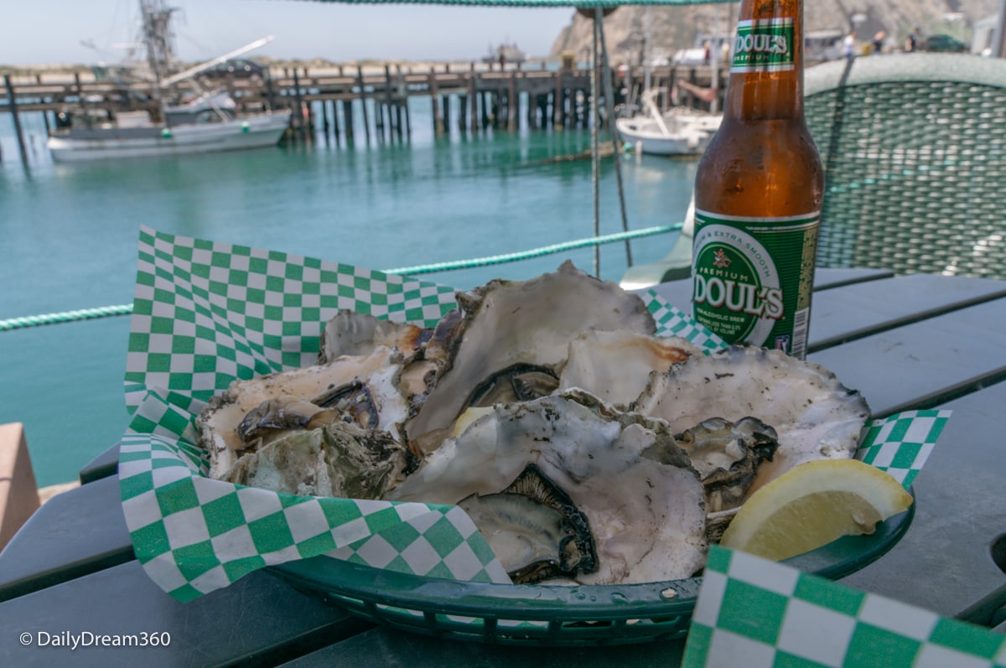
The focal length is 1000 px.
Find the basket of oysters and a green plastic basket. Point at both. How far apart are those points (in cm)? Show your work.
Basket of oysters: pixel (541, 453), depth ≈ 34.3 cm
Green plastic basket: pixel (548, 601), depth ≈ 28.4 cm
Gap in the image plane ≈ 3.5 cm
Depth gap = 34.3 - 28.4 = 5.9 cm
Distance = √(gap in the image plane² + depth gap²) = √(3.5² + 5.9²) = 6.9 cm
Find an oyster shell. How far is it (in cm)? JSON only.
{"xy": [588, 476], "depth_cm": 34.4}
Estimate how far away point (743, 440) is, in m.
0.373
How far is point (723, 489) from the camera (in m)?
0.364
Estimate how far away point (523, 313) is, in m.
0.466
